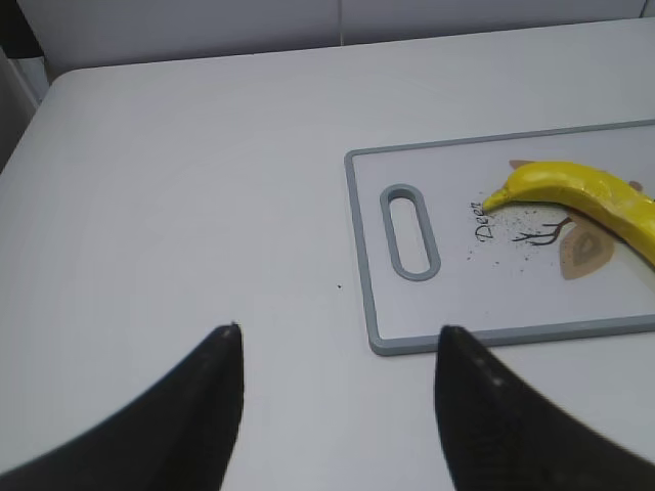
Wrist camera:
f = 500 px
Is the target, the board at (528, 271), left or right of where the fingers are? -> right
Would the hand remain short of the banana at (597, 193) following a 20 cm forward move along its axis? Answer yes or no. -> yes
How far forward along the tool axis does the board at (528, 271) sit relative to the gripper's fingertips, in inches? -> 9.7 in
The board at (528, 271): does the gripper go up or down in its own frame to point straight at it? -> down
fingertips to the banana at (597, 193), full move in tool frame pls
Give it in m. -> right 0.206 m, down 0.044 m and forward 0.280 m
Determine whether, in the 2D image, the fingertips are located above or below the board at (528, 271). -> below
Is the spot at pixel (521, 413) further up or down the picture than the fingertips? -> down
